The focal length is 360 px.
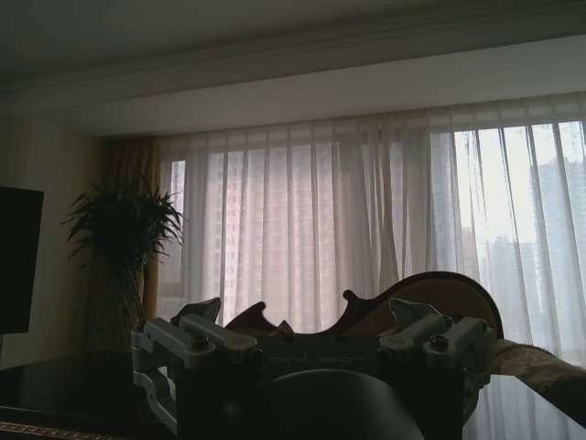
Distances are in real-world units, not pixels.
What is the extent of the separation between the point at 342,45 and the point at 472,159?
133.0cm

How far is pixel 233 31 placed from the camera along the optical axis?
6.853 feet

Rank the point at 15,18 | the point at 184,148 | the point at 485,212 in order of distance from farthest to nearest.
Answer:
the point at 184,148, the point at 485,212, the point at 15,18

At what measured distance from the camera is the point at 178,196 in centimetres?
319.1

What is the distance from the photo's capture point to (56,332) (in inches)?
108.27

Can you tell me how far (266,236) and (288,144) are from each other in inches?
31.25

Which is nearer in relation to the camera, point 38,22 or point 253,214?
point 38,22

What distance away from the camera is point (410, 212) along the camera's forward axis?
269.4 cm

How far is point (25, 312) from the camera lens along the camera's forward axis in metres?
2.277

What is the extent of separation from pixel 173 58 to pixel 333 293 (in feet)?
6.476

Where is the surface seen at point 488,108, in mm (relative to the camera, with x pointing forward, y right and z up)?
(2667, 1498, 857)

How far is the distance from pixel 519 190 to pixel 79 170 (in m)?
3.430

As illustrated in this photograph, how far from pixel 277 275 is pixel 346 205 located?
2.522 feet

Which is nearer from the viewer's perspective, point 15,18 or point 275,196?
point 15,18

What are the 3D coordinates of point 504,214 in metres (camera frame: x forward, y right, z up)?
(2.523, 1.532, 0.062)

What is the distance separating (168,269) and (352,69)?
2174 mm

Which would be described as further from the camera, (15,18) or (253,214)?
(253,214)

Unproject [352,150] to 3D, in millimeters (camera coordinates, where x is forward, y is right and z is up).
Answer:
(2857, 511, 573)

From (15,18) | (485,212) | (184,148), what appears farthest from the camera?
(184,148)

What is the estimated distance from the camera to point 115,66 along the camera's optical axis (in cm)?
240.3

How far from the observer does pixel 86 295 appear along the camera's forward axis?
304.0 centimetres

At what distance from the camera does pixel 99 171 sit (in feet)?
10.496

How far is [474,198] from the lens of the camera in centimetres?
259.9
